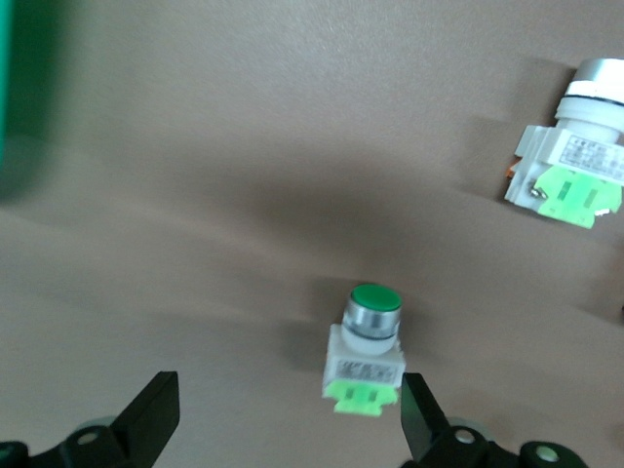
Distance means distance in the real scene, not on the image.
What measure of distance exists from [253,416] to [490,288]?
0.525 feet

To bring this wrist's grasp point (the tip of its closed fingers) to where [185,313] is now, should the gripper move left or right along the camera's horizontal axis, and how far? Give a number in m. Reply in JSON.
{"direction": "left", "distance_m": 0.061}

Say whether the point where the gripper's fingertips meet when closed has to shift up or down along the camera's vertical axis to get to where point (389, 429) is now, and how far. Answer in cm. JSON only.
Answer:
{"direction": "down", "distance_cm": 5.7}

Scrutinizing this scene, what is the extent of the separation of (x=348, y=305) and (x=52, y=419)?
0.672 ft

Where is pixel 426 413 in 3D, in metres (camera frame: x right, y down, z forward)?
(0.035, 0.055, 0.118)

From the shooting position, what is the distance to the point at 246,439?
240 mm

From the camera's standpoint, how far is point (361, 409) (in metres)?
0.199

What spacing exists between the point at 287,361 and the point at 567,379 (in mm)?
164

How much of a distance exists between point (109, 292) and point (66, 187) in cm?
5.9

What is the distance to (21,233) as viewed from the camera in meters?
0.193

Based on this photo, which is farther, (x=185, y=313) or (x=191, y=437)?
(x=191, y=437)

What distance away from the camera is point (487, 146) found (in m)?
0.174

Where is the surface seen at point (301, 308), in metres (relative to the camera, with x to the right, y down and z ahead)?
(-0.007, 0.038, 0.206)

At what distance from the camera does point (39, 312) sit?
0.690 ft

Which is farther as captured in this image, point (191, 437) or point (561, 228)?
point (191, 437)

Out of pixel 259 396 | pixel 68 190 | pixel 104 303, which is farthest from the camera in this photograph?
pixel 259 396

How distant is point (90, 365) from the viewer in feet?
0.729

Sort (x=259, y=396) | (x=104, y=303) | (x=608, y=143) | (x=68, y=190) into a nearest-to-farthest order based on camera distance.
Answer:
(x=608, y=143), (x=68, y=190), (x=104, y=303), (x=259, y=396)

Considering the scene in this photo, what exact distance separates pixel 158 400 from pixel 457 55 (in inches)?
7.11

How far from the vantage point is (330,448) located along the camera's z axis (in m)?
0.241

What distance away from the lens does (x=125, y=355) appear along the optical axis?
0.719 ft

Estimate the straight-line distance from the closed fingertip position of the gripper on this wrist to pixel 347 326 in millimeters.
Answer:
43

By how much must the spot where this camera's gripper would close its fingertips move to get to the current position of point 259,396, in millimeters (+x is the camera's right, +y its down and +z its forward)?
(-23, 33, 63)

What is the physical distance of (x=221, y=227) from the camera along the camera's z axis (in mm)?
191

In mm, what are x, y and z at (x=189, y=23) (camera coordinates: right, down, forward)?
(-53, -91, 159)

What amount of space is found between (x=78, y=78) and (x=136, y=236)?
0.250 feet

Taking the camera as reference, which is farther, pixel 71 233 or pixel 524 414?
pixel 524 414
